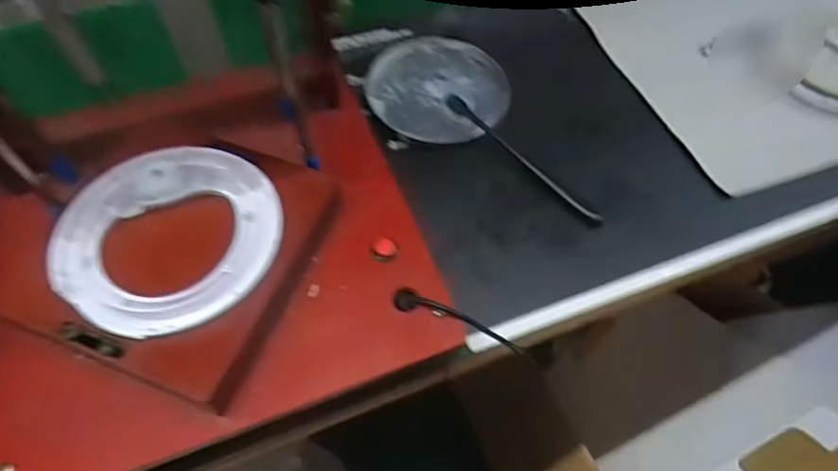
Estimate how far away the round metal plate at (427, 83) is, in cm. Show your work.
Endpoints: (363, 89), (511, 89)
Actual size ≈ 14.2 cm
Apparent size = 511 - 363 = 148 px
Focal length ≈ 540 px
Distance from the camera = focal length × actual size / apparent size = 540 × 14.2 / 148 = 51.8 cm
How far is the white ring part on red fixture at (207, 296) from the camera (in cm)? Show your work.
Endpoints: (47, 243), (281, 243)
Actual size ≈ 14.6 cm
Apparent size = 281 - 47 = 234 px
Distance from the camera = focal length × actual size / apparent size = 540 × 14.6 / 234 = 33.7 cm
